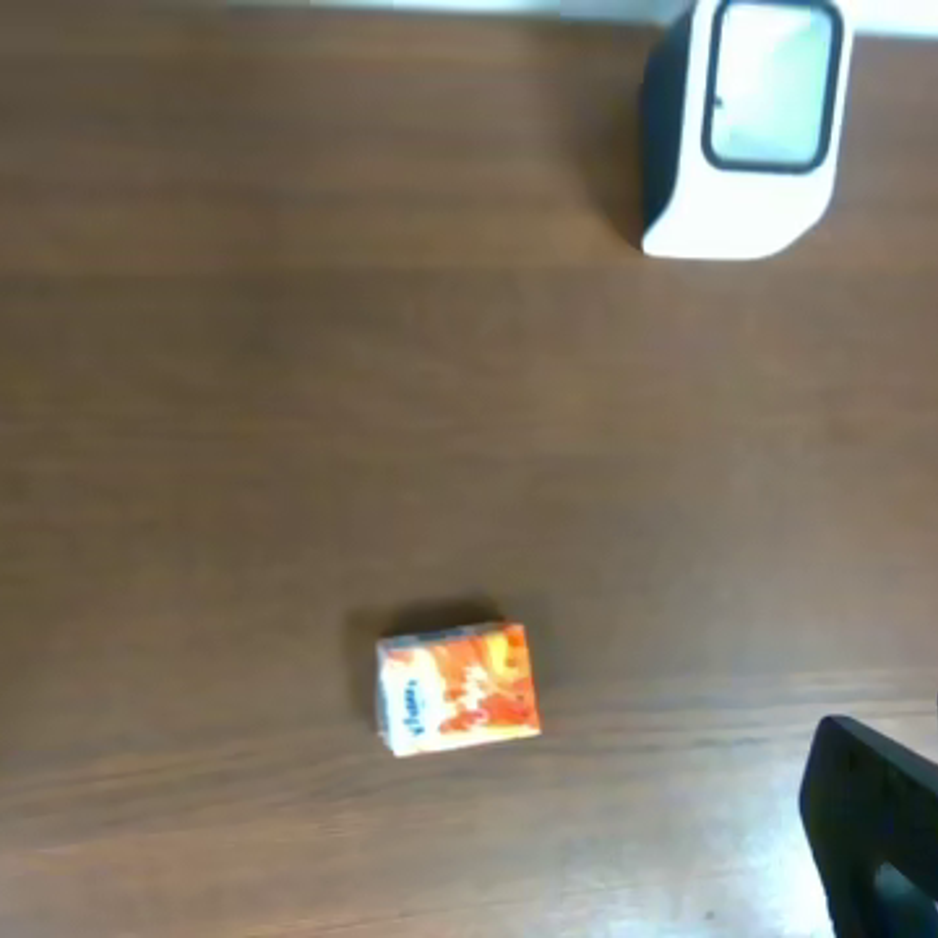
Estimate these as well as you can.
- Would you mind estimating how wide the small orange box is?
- Roughly 7.5 cm
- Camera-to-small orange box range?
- Roughly 41.3 cm
